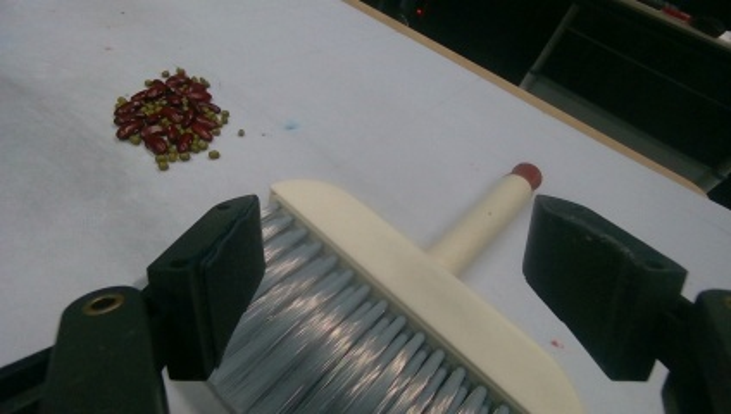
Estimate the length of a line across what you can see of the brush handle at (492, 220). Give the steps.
Real span ≈ 2.0 cm
Edge pixels: (476, 205), (501, 229)
Span in pixels = √((501 - 476)² + (229 - 205)²) = 35 px
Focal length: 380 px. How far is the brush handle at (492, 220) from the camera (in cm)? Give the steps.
Depth = focal length · real span / span in pixels = 380 · 2.0 / 35 = 21.7 cm
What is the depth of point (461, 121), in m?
0.33
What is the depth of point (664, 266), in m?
0.07
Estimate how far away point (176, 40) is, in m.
0.29
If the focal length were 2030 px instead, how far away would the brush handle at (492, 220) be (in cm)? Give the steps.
Depth = focal length · real span / span in pixels = 2030 · 2.0 / 35 = 116.0 cm
